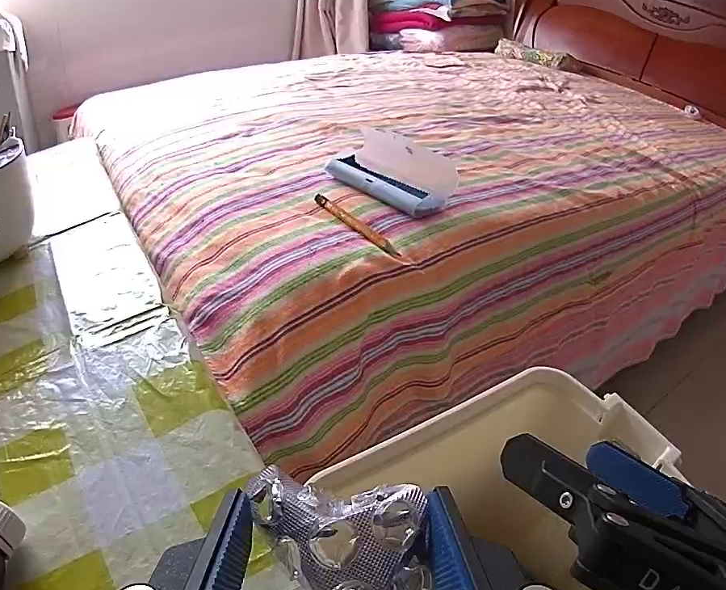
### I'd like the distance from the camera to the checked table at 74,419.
That's 286 mm.

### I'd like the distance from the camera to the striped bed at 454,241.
That's 489 mm.

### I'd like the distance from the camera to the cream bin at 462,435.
That's 294 mm.

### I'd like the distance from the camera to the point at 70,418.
That's 286 mm.

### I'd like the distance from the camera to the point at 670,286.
That's 829 mm.

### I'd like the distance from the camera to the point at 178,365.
That's 330 mm.

